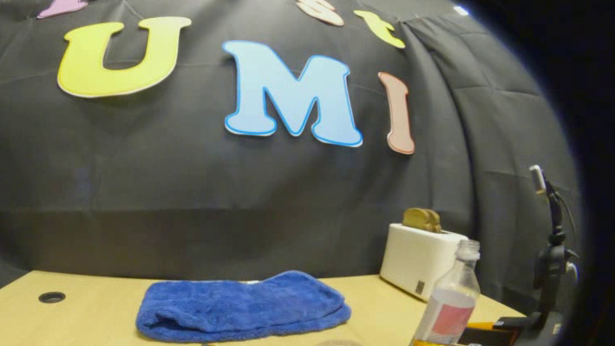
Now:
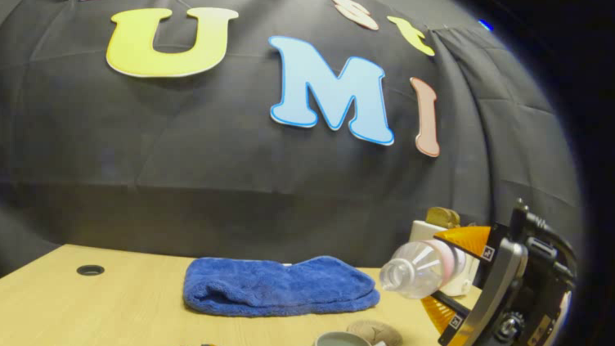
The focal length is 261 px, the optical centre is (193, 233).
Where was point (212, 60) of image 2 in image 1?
[161, 74]
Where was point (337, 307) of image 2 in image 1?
[301, 328]
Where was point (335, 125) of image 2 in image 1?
[296, 130]
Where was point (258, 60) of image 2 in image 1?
[212, 69]
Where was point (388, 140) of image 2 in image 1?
[356, 141]
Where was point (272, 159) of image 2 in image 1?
[230, 173]
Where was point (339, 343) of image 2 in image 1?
out of view
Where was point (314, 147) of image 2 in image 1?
[274, 156]
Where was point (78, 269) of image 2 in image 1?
[41, 296]
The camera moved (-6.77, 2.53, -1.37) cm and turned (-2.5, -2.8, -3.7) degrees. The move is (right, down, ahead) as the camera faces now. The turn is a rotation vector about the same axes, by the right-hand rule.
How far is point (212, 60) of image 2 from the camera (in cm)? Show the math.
Match in image 1: (161, 74)
Lens distortion: too large to triangulate
Depth by eye ~ 51.8 cm
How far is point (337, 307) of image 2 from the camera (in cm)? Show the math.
Match in image 1: (301, 328)
Lens distortion: too large to triangulate
Depth by eye ~ 39.3 cm
